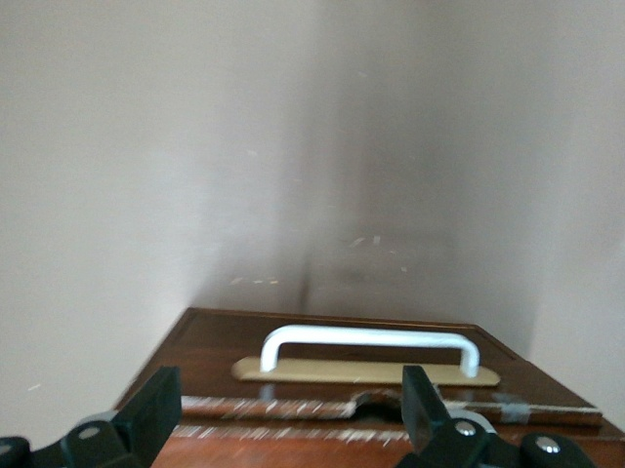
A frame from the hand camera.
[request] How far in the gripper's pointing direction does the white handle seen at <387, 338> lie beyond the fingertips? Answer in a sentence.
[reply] Counting only the direction the gripper points, the white handle seen at <387, 338> is ahead of the jaw tips by 0.115 meters.
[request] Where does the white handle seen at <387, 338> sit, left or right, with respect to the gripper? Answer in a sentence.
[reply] To center on the white handle seen at <387, 338>, the arm must translate right.
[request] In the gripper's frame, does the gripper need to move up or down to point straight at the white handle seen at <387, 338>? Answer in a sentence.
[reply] For pointing at the white handle seen at <387, 338>, the required vertical shift in the gripper's own frame is down.
